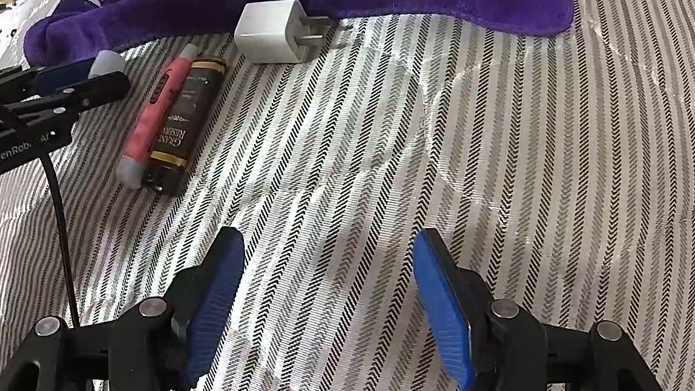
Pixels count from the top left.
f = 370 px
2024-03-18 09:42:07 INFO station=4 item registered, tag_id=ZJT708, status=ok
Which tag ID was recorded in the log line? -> ZJT708
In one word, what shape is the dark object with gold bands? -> Cylindrical
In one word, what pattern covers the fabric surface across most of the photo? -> Stripes
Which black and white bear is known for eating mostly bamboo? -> The giant panda
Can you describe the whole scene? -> A black gripper with blue pads on its fingers reaches in from the bottom of the photo, over a patterned grey and white fabric. Near the top are a white plug-in charger, a red crayon-like stick and a dark tube with gold bands, with a purple cloth along the top edge. Part of another black device with a cable is visible at the left.
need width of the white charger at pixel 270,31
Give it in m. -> About 0.032 meters across.
